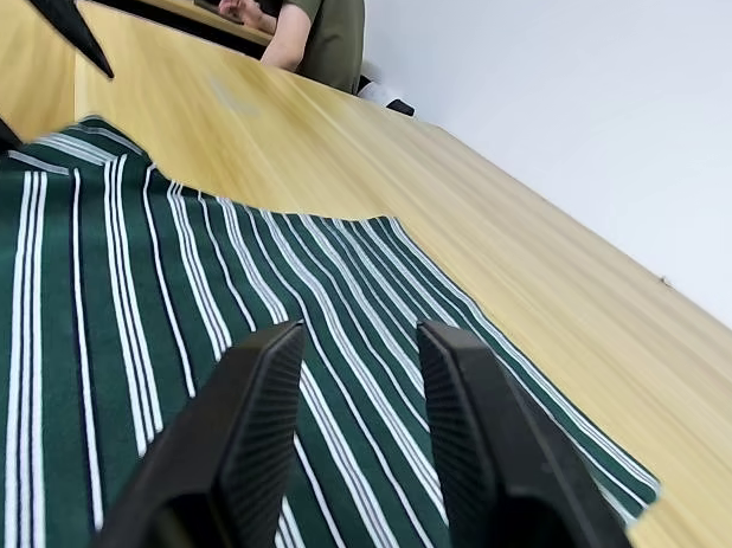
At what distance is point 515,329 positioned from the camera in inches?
12.31

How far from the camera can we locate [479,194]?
63.0 centimetres

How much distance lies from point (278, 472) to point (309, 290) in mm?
179

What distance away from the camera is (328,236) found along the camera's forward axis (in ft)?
1.040

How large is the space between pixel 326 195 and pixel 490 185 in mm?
434

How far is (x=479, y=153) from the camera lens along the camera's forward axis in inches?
36.11

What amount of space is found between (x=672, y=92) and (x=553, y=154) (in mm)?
204

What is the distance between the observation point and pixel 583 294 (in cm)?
43.7

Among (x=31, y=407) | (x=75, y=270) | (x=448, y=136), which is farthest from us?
(x=448, y=136)

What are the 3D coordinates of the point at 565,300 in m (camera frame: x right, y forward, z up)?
(0.223, 0.404, -0.030)

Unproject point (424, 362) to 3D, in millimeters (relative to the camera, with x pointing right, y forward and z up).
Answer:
(14, 88, -22)

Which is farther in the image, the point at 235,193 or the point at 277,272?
the point at 235,193

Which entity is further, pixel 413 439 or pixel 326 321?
pixel 326 321

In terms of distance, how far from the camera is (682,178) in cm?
59.9

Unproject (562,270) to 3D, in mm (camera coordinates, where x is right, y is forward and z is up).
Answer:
(257, 476, 4)

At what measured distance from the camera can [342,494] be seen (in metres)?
0.148

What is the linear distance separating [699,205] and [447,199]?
1.362ft

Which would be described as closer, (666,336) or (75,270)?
(75,270)

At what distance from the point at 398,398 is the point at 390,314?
0.245 ft

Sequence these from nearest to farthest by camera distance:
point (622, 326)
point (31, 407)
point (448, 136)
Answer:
point (31, 407) → point (622, 326) → point (448, 136)

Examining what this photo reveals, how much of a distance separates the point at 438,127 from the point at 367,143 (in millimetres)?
459

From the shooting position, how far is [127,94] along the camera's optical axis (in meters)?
0.393

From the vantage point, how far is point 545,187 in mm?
784
